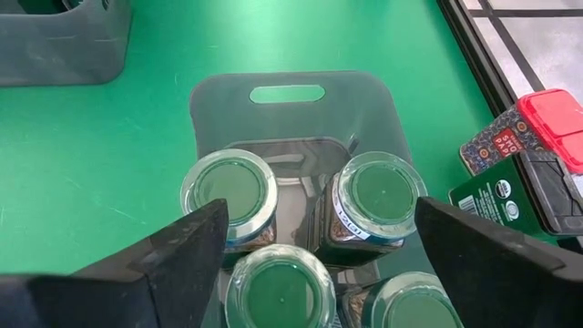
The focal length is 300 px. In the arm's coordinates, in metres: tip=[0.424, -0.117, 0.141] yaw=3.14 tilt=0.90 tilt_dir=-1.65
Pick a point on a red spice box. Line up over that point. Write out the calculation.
Red spice box: at (539, 126)
Where the gripper would land: (286, 278)
Gap right in the image ≈ 0.178 m
Gap up in the image ≈ 0.093 m
Image right, in the arm's axes = (cos(yaw), sin(yaw)) = (cos(3.14), sin(3.14)) = (-1.000, 0.002)
Image up, in the arm's axes = (-sin(yaw), cos(yaw)) = (-0.002, -1.000)
Move = gap right · image right + gap up · image up = 0.178 · (-1.000, 0.002) + 0.093 · (-0.002, -1.000) = (-0.178, -0.093) m
New position = tip + move = (0.424, -0.117) + (-0.178, -0.093) = (0.246, -0.210) m
Distance to move = √((-0.178)² + (-0.093)²) = 0.201 m
Lined up before moving (within 0.02 m)? 0.201 ≥ 0.02, so no
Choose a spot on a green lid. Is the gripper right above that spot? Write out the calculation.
Green lid: at (231, 176)
Where the gripper would land: (286, 278)
Gap right in the image ≈ -0.036 m
Gap up in the image ≈ 0.026 m
Image right, in the arm's axes = (cos(yaw), sin(yaw)) = (cos(3.14), sin(3.14)) = (-1.000, 0.002)
Image up, in the arm's axes = (-sin(yaw), cos(yaw)) = (-0.002, -1.000)
Move = gap right · image right + gap up · image up = -0.036 · (-1.000, 0.002) + 0.026 · (-0.002, -1.000) = (0.036, -0.026) m
New position = tip + move = (0.424, -0.117) + (0.036, -0.026) = (0.460, -0.143) m
Distance to move = √(0.036² + (-0.026)²) = 0.044 m
Lined up (within 0.02 m)? 0.044 ≥ 0.02, so no
